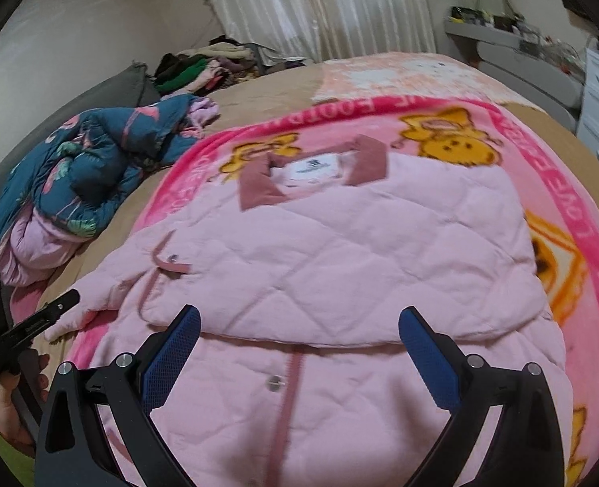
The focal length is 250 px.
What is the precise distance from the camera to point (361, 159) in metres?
0.33

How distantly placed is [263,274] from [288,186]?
0.610ft

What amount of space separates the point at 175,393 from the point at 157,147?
778 millimetres

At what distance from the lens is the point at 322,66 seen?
3.726 ft

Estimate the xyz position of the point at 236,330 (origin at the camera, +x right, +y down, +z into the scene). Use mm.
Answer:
(-57, 78, 206)

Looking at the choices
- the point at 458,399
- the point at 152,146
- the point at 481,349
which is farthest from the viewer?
the point at 152,146

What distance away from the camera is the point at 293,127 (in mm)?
539

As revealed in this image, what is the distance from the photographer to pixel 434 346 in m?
0.07

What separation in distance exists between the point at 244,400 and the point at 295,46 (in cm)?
279.1

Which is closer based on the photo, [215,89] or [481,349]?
[481,349]

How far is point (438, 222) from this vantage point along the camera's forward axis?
0.21m

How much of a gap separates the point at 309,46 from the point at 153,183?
7.252 feet

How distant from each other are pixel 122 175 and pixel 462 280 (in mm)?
948

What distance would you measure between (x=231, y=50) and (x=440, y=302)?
2.49m

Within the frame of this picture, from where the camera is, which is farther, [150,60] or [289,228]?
[150,60]

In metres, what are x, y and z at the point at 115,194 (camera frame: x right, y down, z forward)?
(-0.651, -0.170, 0.677)

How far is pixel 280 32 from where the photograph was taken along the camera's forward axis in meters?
1.81

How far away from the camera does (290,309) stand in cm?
19.8

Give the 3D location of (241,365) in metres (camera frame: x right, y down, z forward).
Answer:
(-0.053, 0.111, 0.200)

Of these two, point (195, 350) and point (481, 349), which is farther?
point (195, 350)

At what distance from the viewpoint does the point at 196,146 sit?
0.63 metres

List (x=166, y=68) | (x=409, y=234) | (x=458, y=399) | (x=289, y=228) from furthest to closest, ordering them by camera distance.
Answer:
(x=166, y=68)
(x=289, y=228)
(x=409, y=234)
(x=458, y=399)

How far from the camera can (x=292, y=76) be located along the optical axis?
1.09 metres
